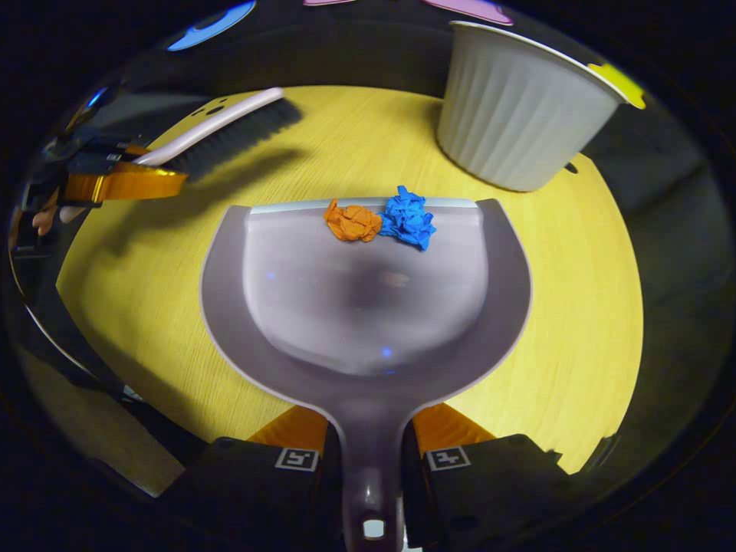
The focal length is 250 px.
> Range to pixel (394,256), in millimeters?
166
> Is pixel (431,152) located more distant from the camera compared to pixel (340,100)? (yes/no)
No.
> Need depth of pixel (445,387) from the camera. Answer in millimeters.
106
